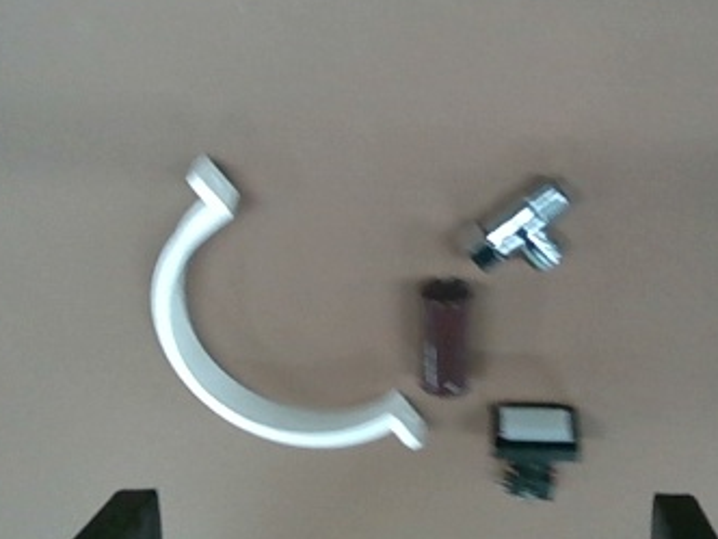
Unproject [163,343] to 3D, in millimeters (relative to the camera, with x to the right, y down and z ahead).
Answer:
(-107, 40, 483)

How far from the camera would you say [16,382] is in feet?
1.755

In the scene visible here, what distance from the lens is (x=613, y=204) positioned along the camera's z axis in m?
0.433

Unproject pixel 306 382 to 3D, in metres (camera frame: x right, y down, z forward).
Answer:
(-0.030, 0.066, 0.508)

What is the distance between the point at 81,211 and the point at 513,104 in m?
0.242

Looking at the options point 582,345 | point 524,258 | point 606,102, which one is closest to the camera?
point 606,102

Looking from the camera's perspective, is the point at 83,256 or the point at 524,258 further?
the point at 83,256

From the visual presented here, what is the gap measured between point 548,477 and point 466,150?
20.8 cm

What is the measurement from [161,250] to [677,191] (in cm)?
28.4

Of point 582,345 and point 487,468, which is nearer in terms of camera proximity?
point 582,345

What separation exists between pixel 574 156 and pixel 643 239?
0.061 metres

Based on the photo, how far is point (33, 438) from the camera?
0.552 m

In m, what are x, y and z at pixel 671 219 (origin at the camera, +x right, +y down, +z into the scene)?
(0.167, -0.026, 0.432)

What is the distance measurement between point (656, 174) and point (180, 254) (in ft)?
0.840

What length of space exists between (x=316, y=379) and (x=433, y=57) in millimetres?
204

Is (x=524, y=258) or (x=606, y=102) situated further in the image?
(x=524, y=258)

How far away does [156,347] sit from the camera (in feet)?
1.675

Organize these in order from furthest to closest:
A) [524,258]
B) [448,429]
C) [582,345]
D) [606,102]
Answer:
1. [448,429]
2. [582,345]
3. [524,258]
4. [606,102]

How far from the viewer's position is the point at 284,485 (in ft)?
1.789

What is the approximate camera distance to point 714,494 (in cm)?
50.7

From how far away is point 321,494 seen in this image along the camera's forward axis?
545 mm

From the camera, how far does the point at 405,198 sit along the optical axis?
1.467 ft

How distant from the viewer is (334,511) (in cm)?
55.0
